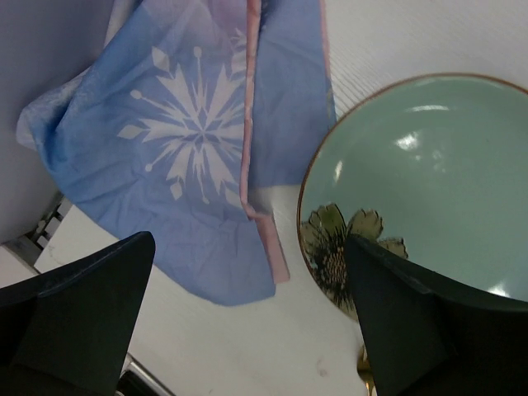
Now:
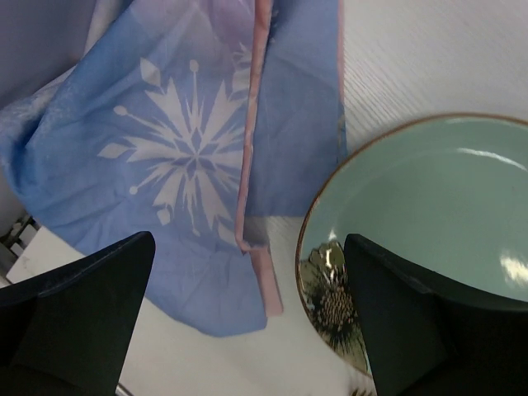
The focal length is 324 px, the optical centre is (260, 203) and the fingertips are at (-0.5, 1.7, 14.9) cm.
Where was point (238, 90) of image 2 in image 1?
[236, 71]
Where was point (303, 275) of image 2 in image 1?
[304, 236]
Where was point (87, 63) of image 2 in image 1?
[107, 53]
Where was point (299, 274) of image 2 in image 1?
[301, 235]
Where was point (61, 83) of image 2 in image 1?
[86, 73]
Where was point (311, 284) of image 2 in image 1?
[313, 244]
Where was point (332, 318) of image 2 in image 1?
[334, 277]
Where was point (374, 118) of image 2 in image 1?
[358, 89]
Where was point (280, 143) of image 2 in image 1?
[276, 116]
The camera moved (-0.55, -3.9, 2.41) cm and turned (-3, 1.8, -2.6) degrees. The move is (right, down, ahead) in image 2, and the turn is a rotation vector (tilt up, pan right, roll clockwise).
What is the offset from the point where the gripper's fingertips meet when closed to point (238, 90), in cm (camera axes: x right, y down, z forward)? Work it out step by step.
Same point in image 1: (236, 71)
Lens distortion: small
With the camera's turn undone = (236, 71) rotated by (3, -1.8, 2.6) degrees = (232, 49)
Shift in y = 49 − 90 = -41 px
Pixels from centre = 49 − 203 = -154 px
Depth = (focal length × move down − pixels from centre × move ahead) ÷ shift = (324 × (-3.9) − (-154) × 2.41) ÷ (-41) = (-1263.6 − (-371.14)) ÷ (-41) = -892.46 ÷ (-41) = 21.8 cm
Right of the camera = (x − centre x) × depth ÷ focal length = (238 − 260) × 21.8 ÷ 324 = -1.5 cm
Down from the camera = (y − centre y) × depth ÷ focal length = (90 − 203) × 21.8 ÷ 324 = -7.6 cm
From the fingertips = (right, down, depth) − fingertips = (-1.5, -7.6, 21.8) − (-0.5, 1.7, 14.9) = (-1.0, -9.3, 6.9) cm
Between the fingers? no
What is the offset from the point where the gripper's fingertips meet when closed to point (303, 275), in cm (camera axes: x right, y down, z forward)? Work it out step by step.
Same point in image 1: (304, 236)
Lens distortion: small
With the camera's turn undone = (304, 236) rotated by (3, -1.8, 2.6) degrees = (292, 221)
Shift in y = 221 − 275 = -54 px
Pixels from centre = 221 − 203 = 18 px
Depth = (focal length × move down − pixels from centre × move ahead) ÷ shift = (324 × (-3.9) − 18 × 2.41) ÷ (-54) = (-1263.6 − 43.38) ÷ (-54) = -1306.98 ÷ (-54) = 24.2 cm
Right of the camera = (x − centre x) × depth ÷ focal length = (303 − 260) × 24.2 ÷ 324 = 3.2 cm
Down from the camera = (y − centre y) × depth ÷ focal length = (275 − 203) × 24.2 ÷ 324 = 5.4 cm
From the fingertips = (right, down, depth) − fingertips = (3.2, 5.4, 24.2) − (-0.5, 1.7, 14.9) = (3.7, 3.7, 9.3) cm
Between the fingers? no
